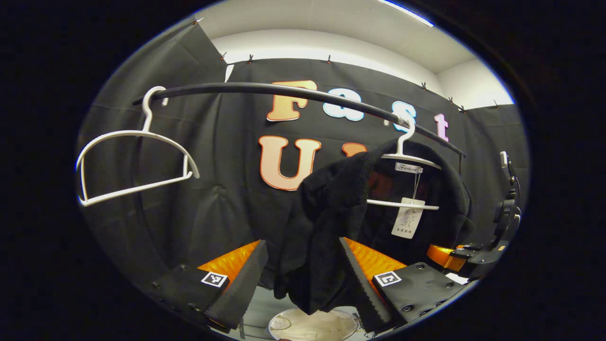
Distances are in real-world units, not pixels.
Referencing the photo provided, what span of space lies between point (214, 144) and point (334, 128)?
70.2cm

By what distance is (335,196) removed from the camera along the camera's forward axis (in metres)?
0.27

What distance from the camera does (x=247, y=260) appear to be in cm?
9.6

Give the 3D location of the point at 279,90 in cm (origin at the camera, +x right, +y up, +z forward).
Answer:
(-3.4, 13.1, 17.9)

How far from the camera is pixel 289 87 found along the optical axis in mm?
181

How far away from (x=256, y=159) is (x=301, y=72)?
27.80 inches

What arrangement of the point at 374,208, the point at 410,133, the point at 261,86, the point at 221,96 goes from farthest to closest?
the point at 221,96
the point at 374,208
the point at 410,133
the point at 261,86

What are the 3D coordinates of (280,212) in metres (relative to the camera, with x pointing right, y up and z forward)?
(-0.133, -0.267, 0.864)

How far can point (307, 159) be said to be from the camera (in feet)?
2.62

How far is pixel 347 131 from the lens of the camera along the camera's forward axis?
782 mm

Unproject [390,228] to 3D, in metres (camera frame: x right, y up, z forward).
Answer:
(0.183, -0.130, 0.259)

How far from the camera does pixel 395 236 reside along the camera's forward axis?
25.1cm

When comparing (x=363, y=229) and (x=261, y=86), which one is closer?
(x=261, y=86)

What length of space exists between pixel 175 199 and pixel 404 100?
4.891ft

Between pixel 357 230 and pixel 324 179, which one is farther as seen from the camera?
pixel 324 179

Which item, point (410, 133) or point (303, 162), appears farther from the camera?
point (303, 162)

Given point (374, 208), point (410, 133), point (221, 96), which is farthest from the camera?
point (221, 96)

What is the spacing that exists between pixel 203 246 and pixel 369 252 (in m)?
0.94

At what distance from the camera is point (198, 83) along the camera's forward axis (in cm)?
50.2

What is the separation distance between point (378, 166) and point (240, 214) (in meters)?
0.89

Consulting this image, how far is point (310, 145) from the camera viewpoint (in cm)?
78.8

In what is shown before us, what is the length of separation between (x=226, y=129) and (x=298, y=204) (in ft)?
2.49

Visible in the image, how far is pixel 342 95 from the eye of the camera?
783mm
